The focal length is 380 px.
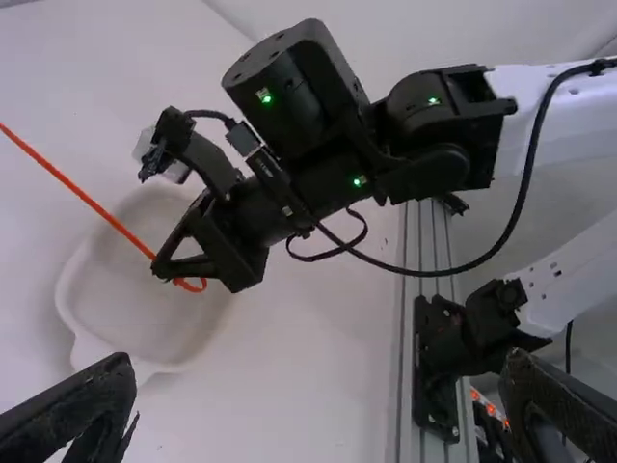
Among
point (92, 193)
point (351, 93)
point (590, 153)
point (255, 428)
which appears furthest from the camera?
point (92, 193)

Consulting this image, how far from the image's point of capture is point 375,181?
0.817ft

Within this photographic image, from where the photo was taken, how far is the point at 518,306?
15.84 inches

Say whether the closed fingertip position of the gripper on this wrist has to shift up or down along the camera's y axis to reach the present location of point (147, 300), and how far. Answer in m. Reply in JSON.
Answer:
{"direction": "down", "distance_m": 0.030}

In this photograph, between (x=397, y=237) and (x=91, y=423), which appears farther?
(x=397, y=237)

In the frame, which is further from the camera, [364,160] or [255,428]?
[255,428]

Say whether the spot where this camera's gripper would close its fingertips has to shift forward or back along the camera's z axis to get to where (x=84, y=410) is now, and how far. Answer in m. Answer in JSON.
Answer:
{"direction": "back", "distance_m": 0.020}

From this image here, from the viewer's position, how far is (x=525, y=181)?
248 mm

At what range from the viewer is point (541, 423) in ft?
0.268

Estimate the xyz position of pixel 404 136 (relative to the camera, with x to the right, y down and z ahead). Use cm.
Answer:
(5.4, -6.1, 23.1)

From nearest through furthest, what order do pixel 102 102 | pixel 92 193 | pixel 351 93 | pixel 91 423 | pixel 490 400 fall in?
1. pixel 91 423
2. pixel 351 93
3. pixel 92 193
4. pixel 102 102
5. pixel 490 400

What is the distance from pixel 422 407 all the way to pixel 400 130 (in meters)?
0.363

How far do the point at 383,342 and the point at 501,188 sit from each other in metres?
0.570

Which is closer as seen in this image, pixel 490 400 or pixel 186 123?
pixel 186 123

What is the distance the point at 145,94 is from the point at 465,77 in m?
0.461

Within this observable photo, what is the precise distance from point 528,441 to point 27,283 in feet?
1.239

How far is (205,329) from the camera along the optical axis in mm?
383

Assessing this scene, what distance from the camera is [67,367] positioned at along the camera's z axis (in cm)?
30.3

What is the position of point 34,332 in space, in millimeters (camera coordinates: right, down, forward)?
(-230, 79, 303)

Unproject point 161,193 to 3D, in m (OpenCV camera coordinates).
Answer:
(-0.172, -0.046, 0.415)

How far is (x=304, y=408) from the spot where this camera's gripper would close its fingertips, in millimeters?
352

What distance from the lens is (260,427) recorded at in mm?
370

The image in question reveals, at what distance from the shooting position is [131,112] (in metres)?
0.502

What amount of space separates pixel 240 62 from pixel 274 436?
13.34 inches

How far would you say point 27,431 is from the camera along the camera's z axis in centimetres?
6.1

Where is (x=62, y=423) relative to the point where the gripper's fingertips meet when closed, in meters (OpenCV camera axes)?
(-0.047, 0.000, -0.026)

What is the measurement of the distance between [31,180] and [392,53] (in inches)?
27.72
